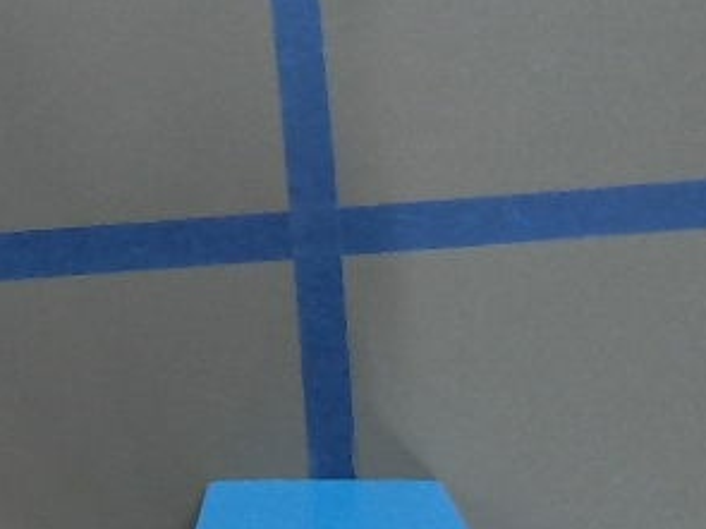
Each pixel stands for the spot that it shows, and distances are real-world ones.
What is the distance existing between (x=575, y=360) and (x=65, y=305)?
105 millimetres

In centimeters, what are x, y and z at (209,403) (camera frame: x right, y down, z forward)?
(-3.0, 2.9, 23.0)

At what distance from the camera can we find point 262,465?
231mm

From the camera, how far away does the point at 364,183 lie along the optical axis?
22.9 centimetres

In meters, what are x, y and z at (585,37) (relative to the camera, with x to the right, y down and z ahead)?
(0.048, -0.047, 0.231)

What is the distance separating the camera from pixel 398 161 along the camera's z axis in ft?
0.752

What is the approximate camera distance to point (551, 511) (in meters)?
0.235

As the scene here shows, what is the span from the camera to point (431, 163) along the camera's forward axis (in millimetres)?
230

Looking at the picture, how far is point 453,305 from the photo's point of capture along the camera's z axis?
0.760 feet

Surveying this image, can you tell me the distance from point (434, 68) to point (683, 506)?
10.3 centimetres

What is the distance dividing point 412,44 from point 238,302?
64mm

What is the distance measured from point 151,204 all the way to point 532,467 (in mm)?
95

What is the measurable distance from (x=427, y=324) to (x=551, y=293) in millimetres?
26

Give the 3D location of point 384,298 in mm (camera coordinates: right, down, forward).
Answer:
(6, 7, 231)

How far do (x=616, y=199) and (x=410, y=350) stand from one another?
2.06 inches

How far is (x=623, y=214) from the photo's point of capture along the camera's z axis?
233 millimetres

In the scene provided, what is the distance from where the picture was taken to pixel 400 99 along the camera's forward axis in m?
0.229

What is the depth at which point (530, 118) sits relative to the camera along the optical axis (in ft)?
0.757
